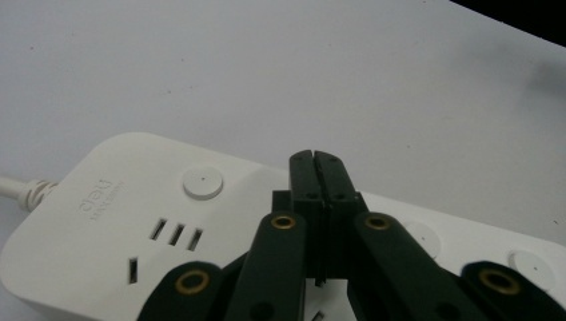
Prompt: width of the round white button? Report lengths in cm. Digits only.
Response: 1.4

Prompt: Range to the strip? Report lengths in cm. Digits only.
Response: 9.6

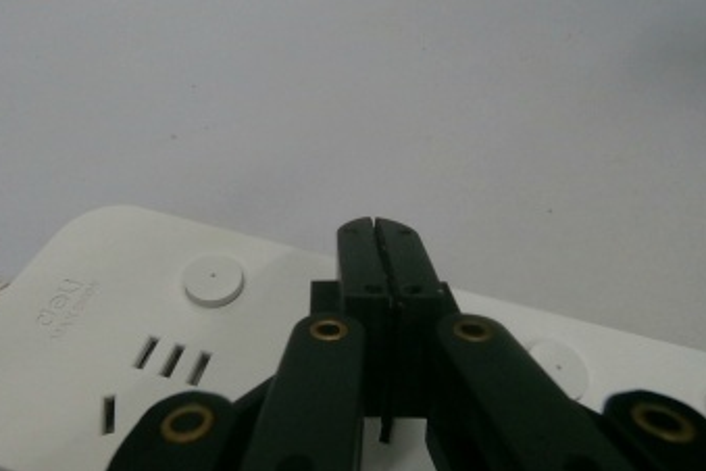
Prompt: width of the round button? Report lengths in cm. Digits only.
Response: 1.4

Prompt: Range to the round button? Report lengths in cm. Digits only.
Response: 11.0

